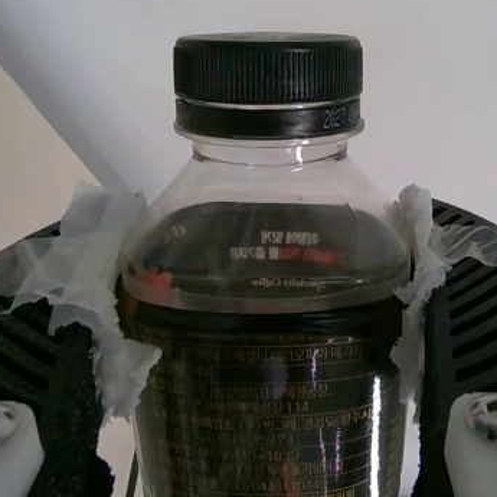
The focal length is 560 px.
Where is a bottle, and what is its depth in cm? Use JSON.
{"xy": [268, 260], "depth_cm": 9.7}
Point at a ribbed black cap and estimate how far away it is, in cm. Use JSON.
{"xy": [262, 68], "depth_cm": 9.7}
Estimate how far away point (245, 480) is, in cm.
9.8
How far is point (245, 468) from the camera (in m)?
0.098
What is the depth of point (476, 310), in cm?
9.1
